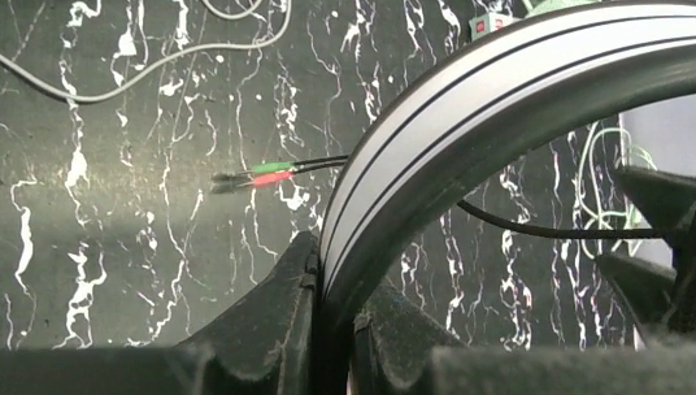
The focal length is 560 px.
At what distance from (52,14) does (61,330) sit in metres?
0.245

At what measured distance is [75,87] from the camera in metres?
0.437

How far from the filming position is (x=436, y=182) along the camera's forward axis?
88mm

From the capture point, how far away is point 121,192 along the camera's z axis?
0.453m

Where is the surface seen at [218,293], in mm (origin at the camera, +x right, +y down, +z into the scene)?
(-113, 83, 492)

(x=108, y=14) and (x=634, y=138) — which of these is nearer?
(x=108, y=14)

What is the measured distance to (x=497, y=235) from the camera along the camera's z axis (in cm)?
67.4

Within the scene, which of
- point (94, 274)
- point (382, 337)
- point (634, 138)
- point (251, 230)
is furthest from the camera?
point (634, 138)

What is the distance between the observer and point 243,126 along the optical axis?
0.510 m

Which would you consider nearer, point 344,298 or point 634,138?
point 344,298

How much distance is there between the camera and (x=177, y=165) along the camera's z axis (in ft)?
1.565

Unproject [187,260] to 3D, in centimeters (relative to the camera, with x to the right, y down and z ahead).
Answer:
(-13.6, 5.3, 47.8)

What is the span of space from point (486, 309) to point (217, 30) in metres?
0.425

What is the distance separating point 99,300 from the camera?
44.1cm

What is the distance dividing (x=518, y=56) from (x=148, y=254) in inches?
16.59

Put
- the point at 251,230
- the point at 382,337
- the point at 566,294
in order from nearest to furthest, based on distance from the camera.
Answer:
the point at 382,337 → the point at 251,230 → the point at 566,294

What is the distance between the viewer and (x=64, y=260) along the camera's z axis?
0.429 metres

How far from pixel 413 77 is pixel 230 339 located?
56.7 centimetres

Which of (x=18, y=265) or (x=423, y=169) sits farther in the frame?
(x=18, y=265)

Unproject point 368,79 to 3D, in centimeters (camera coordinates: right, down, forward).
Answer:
(2.1, -12.3, 58.5)

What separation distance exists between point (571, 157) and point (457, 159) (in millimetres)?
725

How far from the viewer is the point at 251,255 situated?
20.05 inches

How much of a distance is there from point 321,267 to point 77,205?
1.272 feet
